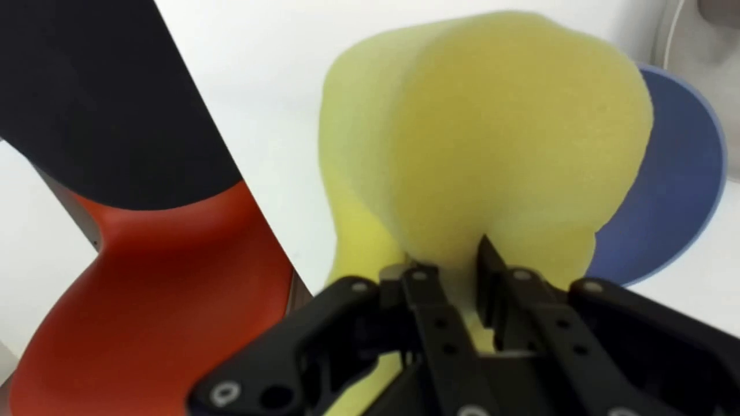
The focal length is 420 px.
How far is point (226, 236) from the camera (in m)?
0.696
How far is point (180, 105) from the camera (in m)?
0.640
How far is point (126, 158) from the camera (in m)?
0.681
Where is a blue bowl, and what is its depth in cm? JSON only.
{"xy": [670, 185], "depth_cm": 27.8}
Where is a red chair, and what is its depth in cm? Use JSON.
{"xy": [167, 305], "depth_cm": 59.1}
